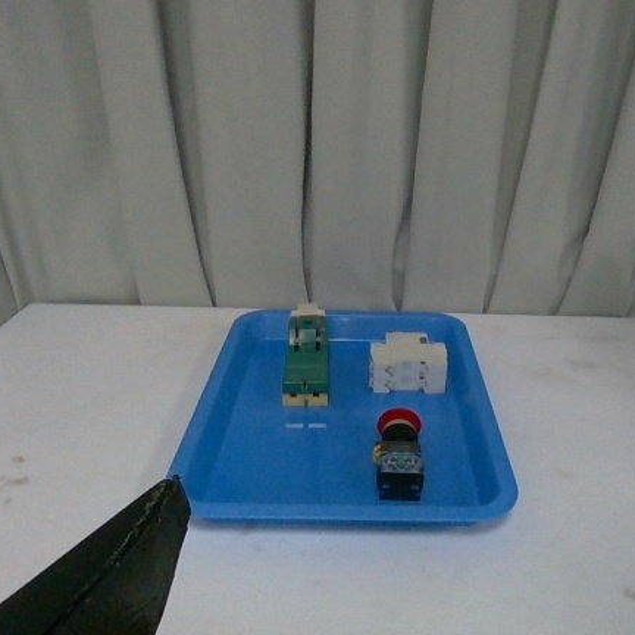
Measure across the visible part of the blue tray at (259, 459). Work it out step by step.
Physical size: about 25.9 cm
Edges: (192, 414), (493, 419)
Size in pixels = sqrt((493 - 192)^2 + (419 - 414)^2) = 301 px
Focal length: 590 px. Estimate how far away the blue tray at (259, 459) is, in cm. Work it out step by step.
Distance = focal length * physical size / size in pixels = 590 * 25.9 / 301 = 50.8 cm
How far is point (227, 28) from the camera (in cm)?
56.1
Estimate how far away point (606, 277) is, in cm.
69.8
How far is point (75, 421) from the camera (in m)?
0.545
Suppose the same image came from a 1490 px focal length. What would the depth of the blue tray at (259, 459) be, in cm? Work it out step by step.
Distance = focal length * physical size / size in pixels = 1490 * 25.9 / 301 = 128.2 cm
